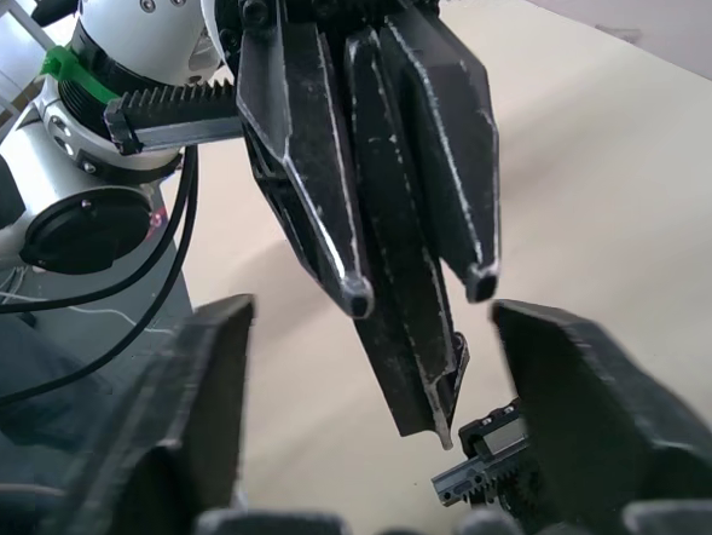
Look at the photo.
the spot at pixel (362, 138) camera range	3.1 inches
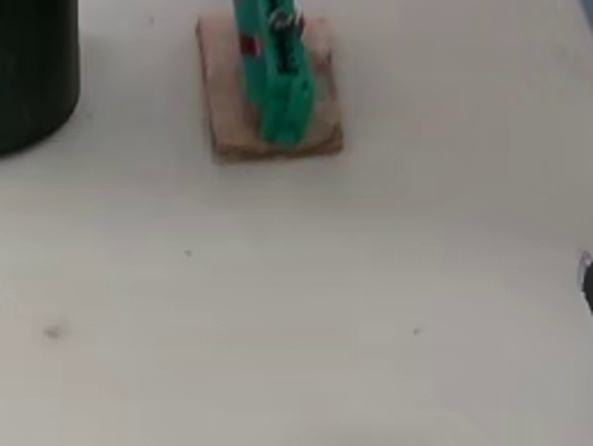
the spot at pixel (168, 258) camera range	6.2 inches
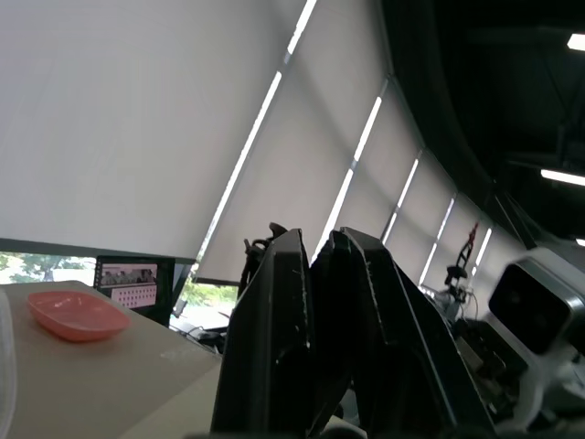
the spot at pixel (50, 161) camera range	31.1 inches
